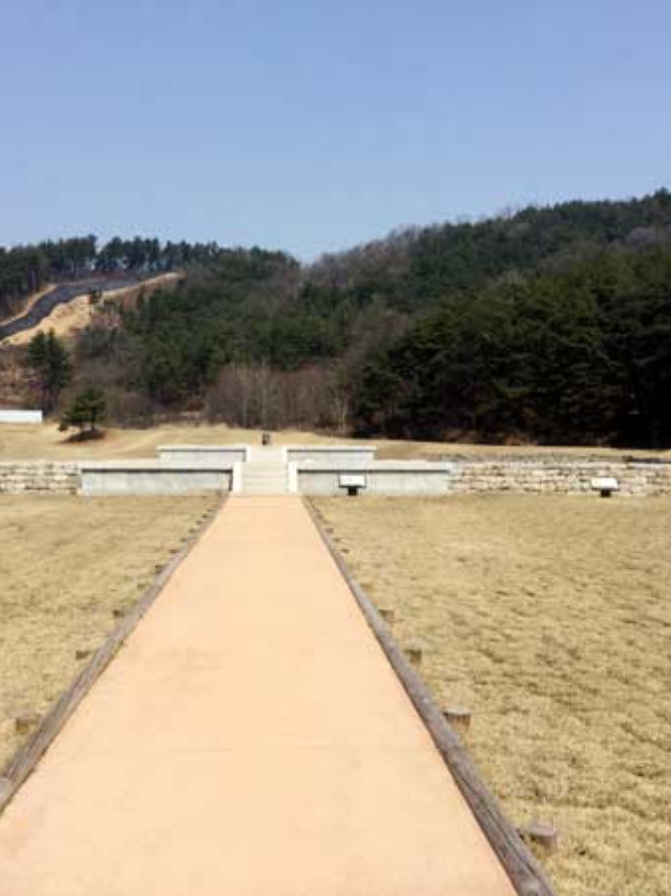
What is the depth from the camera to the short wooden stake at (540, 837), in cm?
373.4
